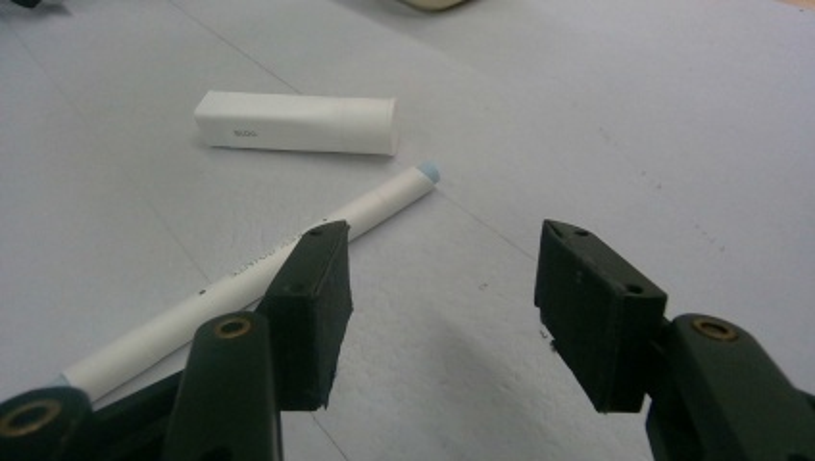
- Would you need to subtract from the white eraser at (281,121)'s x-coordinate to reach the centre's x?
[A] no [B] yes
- [A] no
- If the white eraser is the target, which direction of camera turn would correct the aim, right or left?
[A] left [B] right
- [A] left
